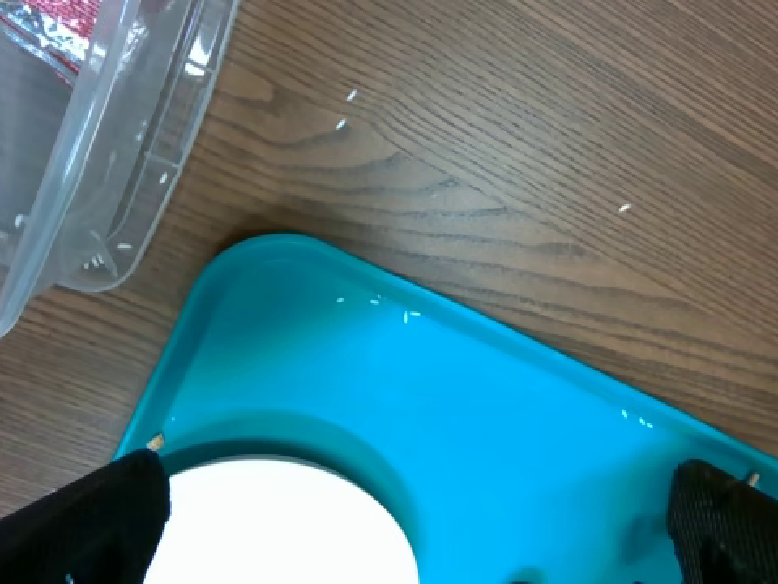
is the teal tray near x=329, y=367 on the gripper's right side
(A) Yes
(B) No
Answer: B
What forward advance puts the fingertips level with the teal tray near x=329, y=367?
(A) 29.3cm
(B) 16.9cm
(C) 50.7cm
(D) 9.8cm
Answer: B
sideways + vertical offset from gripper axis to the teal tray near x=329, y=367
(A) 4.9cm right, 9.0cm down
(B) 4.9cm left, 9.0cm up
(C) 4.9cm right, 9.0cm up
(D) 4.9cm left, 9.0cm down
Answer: D
